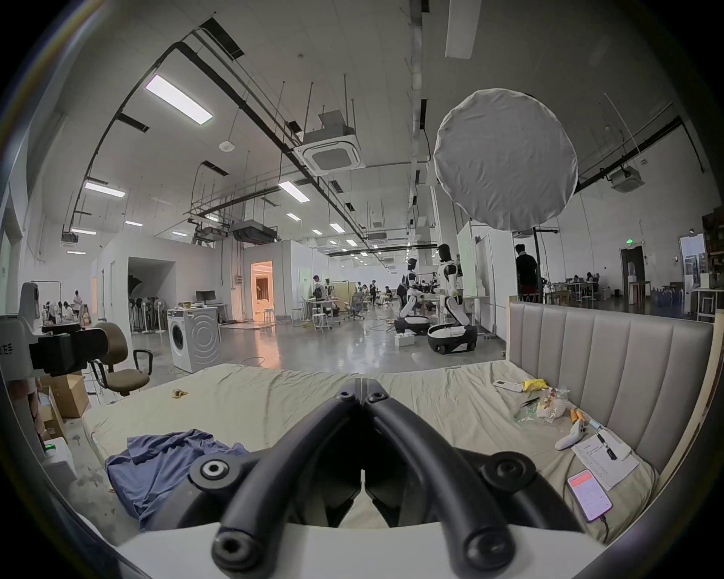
Depth of pixel <479, 161> from the viewer?

0.91 m

Could you tell me how far apart pixel <477, 320> and pixel <479, 161> really are?

4.20 m

Range to pixel <246, 169>?

5.51 m

Which is the closer of the two, pixel <253, 174> or pixel <477, 320>?

pixel <477, 320>

What's the z-distance of pixel <462, 198> from the camera?

1.15 m

what's the real distance pixel <253, 174> to pixel <246, 169>

0.34 m

